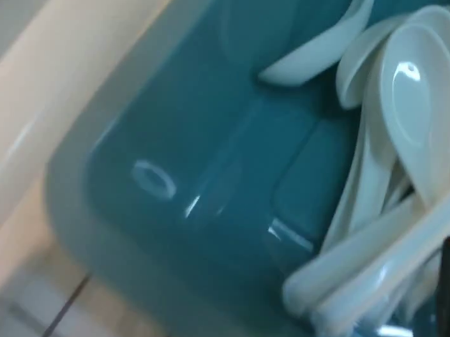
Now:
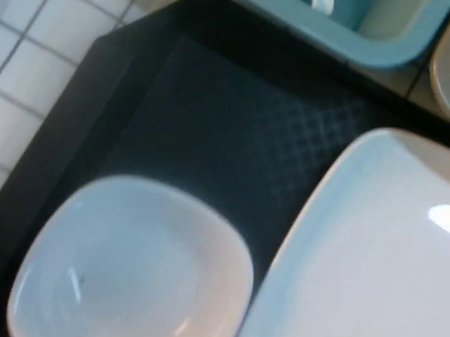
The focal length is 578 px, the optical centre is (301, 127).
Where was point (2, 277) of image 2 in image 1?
out of view
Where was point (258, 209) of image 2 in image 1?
out of view
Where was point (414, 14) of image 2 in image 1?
out of view
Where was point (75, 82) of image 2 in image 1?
out of view
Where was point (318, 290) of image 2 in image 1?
out of view
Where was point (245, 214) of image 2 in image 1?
out of view
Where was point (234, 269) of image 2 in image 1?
out of view
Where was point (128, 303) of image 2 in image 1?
out of view
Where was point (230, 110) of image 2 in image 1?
out of view
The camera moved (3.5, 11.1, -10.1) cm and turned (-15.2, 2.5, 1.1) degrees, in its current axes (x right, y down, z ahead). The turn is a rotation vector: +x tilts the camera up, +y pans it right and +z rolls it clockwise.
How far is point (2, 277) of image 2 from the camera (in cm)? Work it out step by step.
Same point in image 1: out of view, so can't triangulate
Estimated depth: about 33.3 cm
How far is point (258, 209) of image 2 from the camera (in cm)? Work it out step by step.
Same point in image 1: out of view, so can't triangulate
Estimated depth: about 37.1 cm
